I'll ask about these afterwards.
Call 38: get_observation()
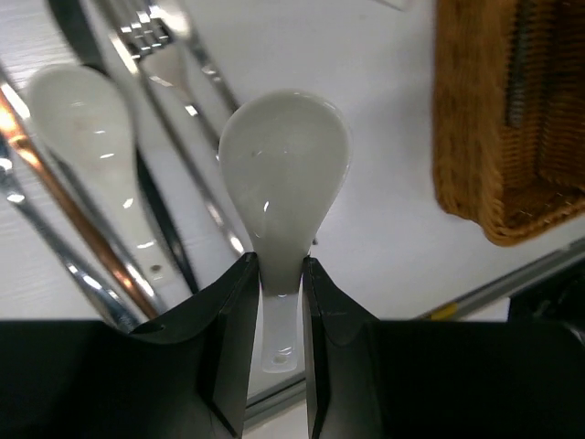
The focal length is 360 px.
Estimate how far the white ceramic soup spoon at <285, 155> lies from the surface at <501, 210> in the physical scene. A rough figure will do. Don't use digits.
eight inches
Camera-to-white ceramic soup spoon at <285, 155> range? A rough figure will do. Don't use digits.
five inches
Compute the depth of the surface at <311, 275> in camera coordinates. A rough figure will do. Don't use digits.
five inches
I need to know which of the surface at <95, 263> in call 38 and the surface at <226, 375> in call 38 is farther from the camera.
the surface at <95, 263> in call 38
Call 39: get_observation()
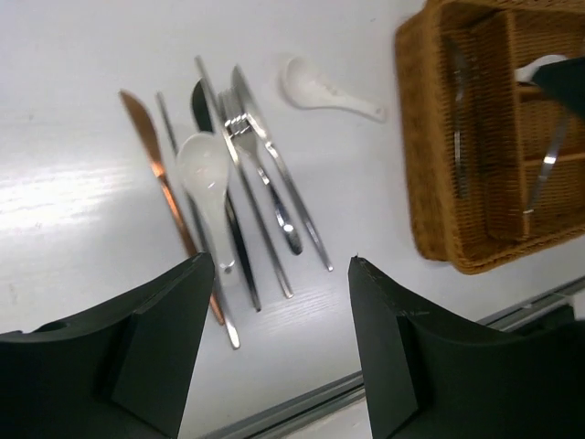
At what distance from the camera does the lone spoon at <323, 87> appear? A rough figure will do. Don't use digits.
fourteen inches
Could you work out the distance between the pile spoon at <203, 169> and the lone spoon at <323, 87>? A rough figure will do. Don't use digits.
six inches
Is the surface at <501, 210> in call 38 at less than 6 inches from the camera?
no
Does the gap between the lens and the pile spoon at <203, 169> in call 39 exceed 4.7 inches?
yes
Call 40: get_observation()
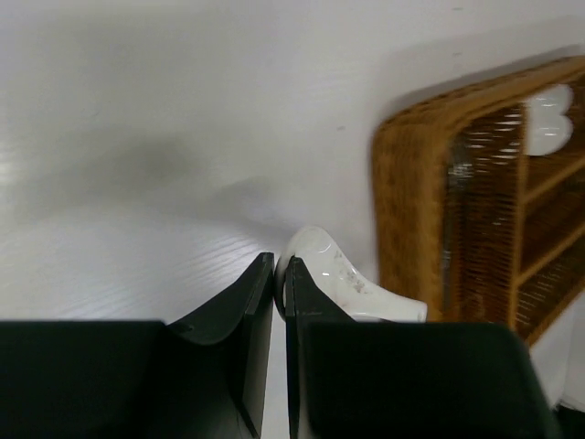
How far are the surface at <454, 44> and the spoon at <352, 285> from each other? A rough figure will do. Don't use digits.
nine inches
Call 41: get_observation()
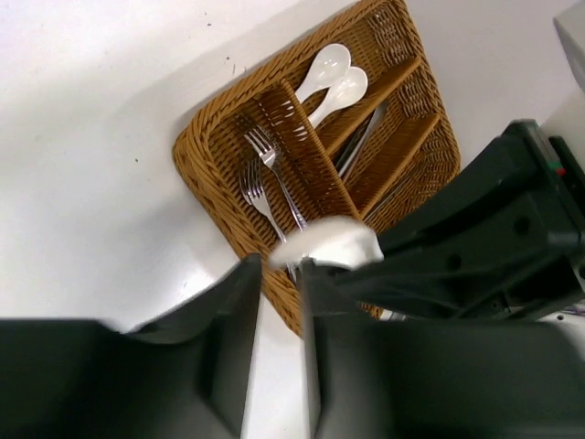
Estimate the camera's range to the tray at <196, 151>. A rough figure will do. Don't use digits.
ten inches
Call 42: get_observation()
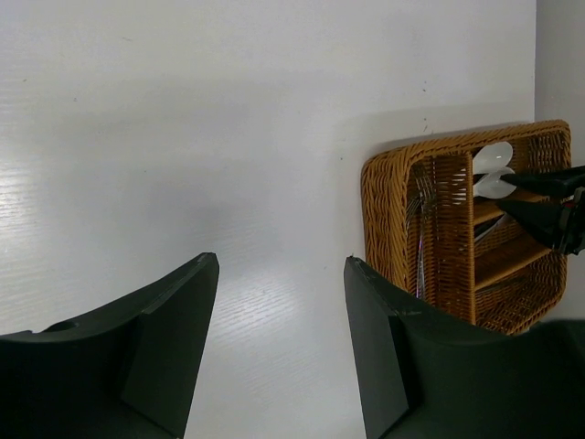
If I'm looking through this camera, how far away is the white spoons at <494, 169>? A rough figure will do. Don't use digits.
nineteen inches
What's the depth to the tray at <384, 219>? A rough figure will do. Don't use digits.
fourteen inches
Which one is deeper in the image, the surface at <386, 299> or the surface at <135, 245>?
the surface at <135, 245>
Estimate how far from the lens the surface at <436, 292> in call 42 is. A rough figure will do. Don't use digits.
nineteen inches
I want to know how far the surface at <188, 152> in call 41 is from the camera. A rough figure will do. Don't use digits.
ten inches
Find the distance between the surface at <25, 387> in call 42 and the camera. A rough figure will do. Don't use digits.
two inches
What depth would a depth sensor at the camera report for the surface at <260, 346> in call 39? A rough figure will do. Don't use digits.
fourteen inches
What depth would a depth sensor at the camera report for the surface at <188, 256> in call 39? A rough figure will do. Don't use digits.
twelve inches
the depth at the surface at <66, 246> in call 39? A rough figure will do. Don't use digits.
eleven inches
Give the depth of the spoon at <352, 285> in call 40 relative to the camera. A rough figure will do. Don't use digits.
seven inches
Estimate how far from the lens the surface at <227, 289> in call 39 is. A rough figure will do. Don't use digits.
thirteen inches
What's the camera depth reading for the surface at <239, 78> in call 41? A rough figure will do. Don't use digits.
fourteen inches
